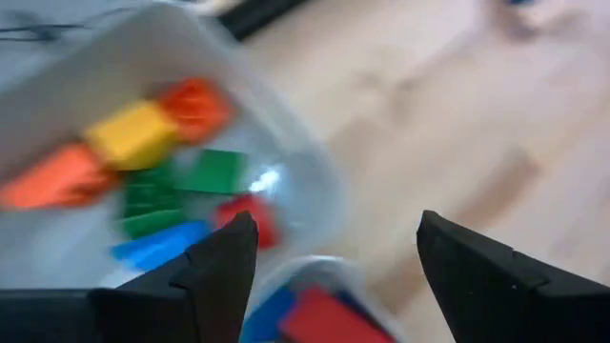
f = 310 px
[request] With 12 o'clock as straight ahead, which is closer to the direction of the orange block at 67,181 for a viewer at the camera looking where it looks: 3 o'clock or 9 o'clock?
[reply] 9 o'clock
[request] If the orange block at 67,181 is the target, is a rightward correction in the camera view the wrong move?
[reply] yes
